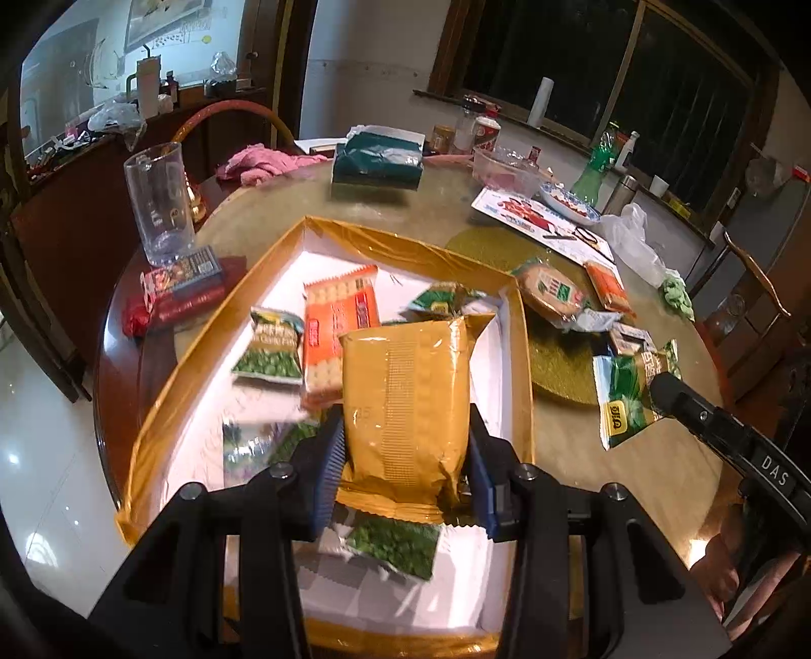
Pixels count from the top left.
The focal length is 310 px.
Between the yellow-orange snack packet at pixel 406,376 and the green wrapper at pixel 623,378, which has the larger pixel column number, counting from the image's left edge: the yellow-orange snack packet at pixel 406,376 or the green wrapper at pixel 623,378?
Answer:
the green wrapper
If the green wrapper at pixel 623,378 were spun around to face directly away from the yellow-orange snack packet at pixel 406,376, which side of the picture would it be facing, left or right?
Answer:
right
